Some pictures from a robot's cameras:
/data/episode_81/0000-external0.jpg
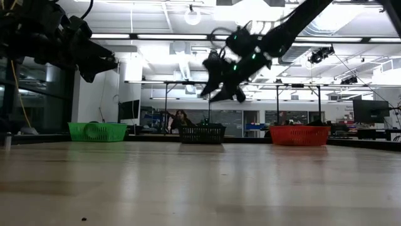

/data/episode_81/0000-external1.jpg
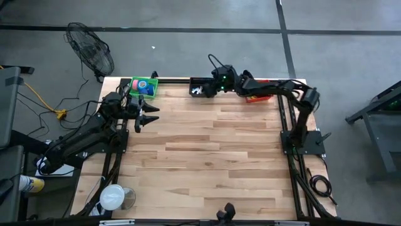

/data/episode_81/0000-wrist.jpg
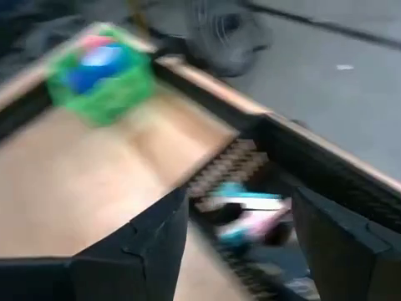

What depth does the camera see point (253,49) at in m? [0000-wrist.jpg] Approximately 1.699 m.
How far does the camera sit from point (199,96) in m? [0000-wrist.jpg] Approximately 0.339 m.
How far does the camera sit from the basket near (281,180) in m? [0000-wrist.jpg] Approximately 0.241 m.
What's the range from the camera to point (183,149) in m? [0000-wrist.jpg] Approximately 0.308 m.
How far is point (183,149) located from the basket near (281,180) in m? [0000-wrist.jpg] Approximately 0.117 m.
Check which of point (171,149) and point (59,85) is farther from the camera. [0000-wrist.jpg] Point (59,85).
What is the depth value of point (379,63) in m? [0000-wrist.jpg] Approximately 1.421 m.
